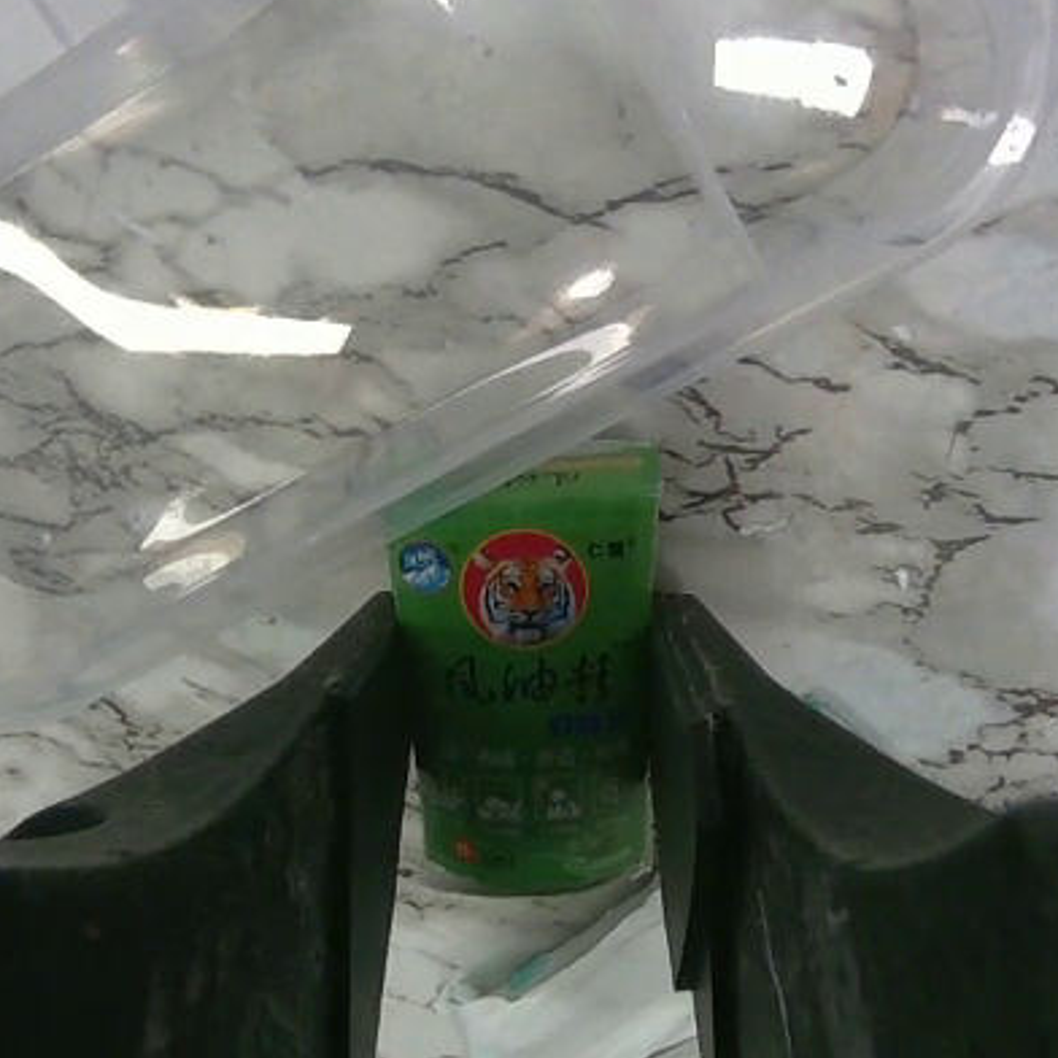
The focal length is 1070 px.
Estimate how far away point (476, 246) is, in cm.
13.2
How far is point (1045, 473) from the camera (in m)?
0.142
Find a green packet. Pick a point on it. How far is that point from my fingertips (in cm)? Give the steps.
Where the fingertips would meet: at (531, 610), depth ≈ 14.9 cm
Green packet: at (524, 589), depth ≈ 12.7 cm
Ahead = object depth − fingertip depth = 12.7 − 14.9 = -2.2 cm
Right of the fingertips ≈ 0.0 cm
Down from the fingertips ≈ -0.5 cm
Distance = √(ahead² + right² + down²) = √((-2.2)² + 0.0² + (-0.5)²) = 2.3 cm
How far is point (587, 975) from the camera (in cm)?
17.7
